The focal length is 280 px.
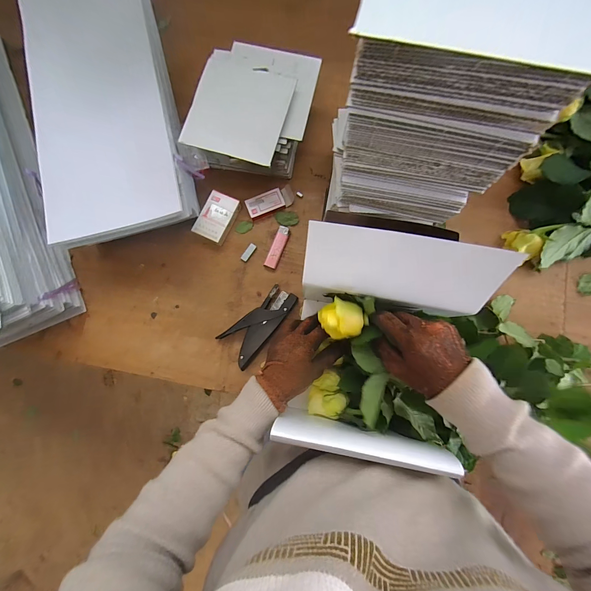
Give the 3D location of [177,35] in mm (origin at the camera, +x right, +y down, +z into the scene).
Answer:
(-255, -560, 602)

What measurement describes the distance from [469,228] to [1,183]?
0.800 meters

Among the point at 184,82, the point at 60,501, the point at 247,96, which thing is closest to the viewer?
the point at 247,96

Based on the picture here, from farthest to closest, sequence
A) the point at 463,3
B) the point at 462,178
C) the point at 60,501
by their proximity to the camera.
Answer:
1. the point at 60,501
2. the point at 462,178
3. the point at 463,3

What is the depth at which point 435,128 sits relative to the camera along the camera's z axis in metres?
0.242

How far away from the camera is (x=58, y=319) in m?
0.489

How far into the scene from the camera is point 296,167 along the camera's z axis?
1.789ft

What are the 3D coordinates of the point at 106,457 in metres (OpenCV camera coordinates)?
(-0.880, 0.754, 1.302)

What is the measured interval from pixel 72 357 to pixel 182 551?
394mm

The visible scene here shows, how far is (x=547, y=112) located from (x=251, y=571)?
0.405 m

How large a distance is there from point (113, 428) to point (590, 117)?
1.858 metres

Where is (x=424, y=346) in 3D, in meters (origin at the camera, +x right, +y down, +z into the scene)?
(0.138, 0.055, 0.299)

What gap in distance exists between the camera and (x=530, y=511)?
26.5 cm

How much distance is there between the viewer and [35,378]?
4.477ft

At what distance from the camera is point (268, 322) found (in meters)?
0.481

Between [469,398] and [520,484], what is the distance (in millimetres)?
90

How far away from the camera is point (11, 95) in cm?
56.3

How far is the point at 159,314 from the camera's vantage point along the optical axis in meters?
0.511

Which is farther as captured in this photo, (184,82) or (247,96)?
(184,82)

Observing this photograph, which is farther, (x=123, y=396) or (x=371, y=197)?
(x=123, y=396)

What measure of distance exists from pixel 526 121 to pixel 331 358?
0.326 m

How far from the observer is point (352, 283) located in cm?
33.0

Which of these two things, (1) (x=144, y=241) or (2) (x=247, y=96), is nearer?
(2) (x=247, y=96)
